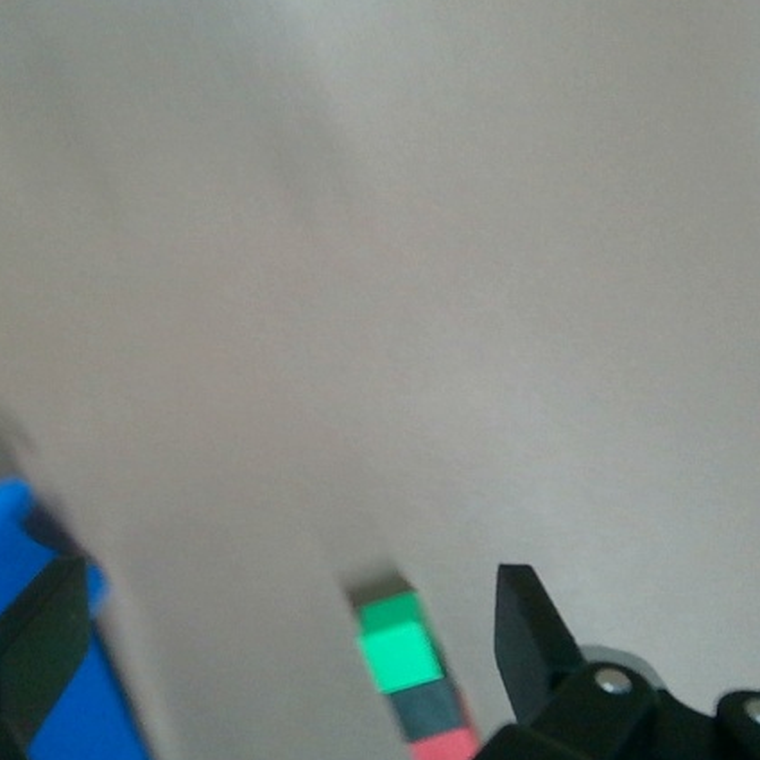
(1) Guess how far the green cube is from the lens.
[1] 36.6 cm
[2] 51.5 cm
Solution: [1] 36.6 cm
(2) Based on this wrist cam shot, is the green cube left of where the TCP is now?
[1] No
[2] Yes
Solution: [1] No
